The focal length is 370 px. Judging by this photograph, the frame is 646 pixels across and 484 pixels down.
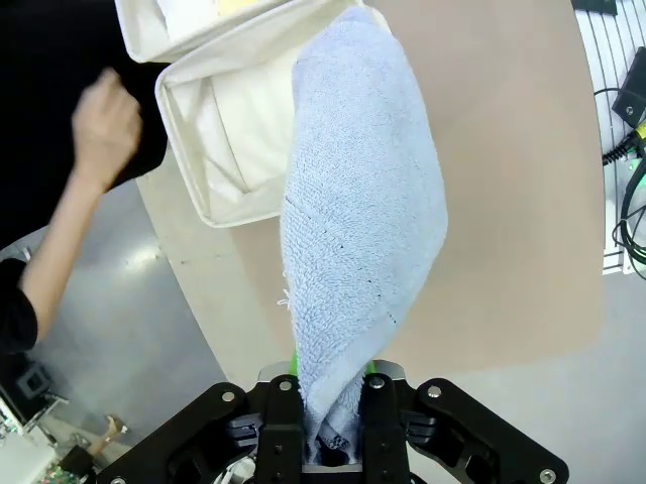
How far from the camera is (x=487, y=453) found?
81 millimetres

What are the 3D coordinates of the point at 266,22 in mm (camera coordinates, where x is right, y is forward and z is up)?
(-58, 338, 239)

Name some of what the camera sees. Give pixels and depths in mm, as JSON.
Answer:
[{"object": "bin", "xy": [193, 162], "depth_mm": 462}]

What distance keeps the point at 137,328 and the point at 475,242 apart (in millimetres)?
2379

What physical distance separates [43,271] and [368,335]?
1.551 feet

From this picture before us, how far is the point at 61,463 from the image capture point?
7.755ft

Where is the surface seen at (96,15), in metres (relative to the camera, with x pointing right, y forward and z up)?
(-0.334, 0.390, 0.343)

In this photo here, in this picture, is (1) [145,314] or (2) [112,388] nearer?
(1) [145,314]

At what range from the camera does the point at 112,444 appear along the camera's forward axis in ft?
11.673

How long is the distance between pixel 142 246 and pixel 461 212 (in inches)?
73.90

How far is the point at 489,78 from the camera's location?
404 millimetres

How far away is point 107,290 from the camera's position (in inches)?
86.81

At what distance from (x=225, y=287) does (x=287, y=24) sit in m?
1.612

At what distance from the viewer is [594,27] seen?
41.8 centimetres

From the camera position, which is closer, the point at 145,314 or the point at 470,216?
the point at 470,216

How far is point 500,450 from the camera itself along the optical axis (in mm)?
77

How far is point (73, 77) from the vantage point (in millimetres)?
386

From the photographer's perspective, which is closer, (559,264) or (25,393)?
(559,264)
